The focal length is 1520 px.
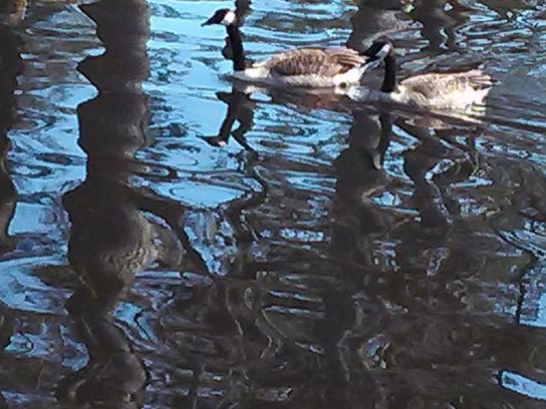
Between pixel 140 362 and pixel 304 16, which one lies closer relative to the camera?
pixel 140 362

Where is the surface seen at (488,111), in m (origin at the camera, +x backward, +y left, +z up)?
(-9.39, -1.34, 0.58)

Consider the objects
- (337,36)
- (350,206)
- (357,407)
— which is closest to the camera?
(357,407)

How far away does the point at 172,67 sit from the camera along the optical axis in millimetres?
10334

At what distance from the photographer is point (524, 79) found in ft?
33.2

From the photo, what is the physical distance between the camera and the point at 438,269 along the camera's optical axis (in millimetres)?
6779

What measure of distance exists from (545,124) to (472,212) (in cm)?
180

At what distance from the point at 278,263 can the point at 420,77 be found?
319 cm

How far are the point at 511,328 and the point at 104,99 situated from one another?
12.7 feet

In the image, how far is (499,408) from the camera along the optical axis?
18.1ft

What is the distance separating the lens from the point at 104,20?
1141 cm

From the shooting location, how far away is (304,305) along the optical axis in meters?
6.31

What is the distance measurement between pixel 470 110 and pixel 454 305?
317cm

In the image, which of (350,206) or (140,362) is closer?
(140,362)

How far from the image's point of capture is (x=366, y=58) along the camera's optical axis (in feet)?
33.1

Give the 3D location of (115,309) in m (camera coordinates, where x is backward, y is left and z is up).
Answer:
(-6.26, 0.64, -0.43)

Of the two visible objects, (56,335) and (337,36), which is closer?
(56,335)

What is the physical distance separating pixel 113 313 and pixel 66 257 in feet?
2.18

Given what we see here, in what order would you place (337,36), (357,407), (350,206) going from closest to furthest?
1. (357,407)
2. (350,206)
3. (337,36)

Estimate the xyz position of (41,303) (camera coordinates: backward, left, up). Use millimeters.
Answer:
(-6292, 950, -406)

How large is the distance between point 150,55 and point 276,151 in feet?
7.67

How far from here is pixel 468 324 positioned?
20.4 ft

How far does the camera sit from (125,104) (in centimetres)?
925
